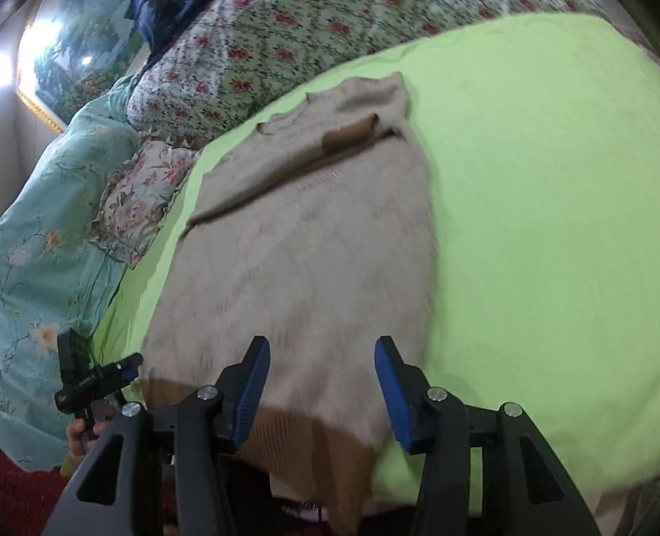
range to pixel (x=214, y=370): 9.7 in
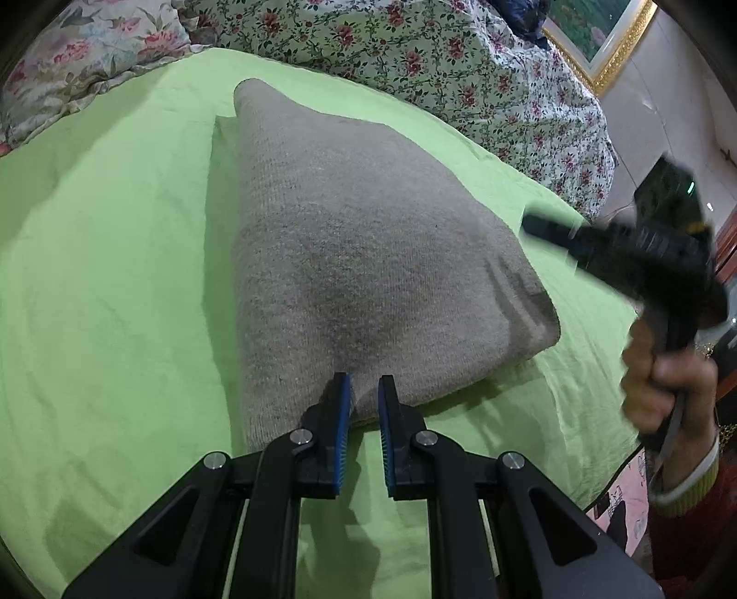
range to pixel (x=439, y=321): 5.7 in
